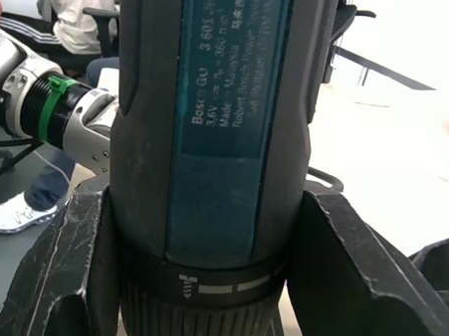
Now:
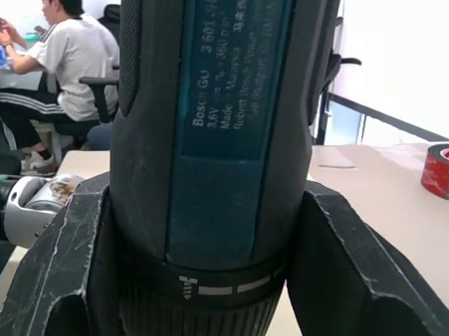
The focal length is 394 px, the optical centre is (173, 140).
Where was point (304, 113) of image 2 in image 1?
on the gripper
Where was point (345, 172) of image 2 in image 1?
[380, 110]
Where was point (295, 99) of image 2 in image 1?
on the gripper
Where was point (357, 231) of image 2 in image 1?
on the gripper
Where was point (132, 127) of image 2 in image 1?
on the gripper
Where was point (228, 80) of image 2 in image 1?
moved
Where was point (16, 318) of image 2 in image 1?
on the gripper
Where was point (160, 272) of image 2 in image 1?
on the gripper
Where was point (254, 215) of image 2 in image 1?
on the gripper
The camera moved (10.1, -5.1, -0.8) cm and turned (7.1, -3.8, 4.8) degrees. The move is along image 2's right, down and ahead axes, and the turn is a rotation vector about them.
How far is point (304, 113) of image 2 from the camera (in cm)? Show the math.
Match in image 1: it moves with the camera, so can't triangulate
Estimated depth ≈ 6.3 cm
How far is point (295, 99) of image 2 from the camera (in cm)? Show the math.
Match in image 1: it moves with the camera, so can't triangulate
Estimated depth ≈ 6.1 cm
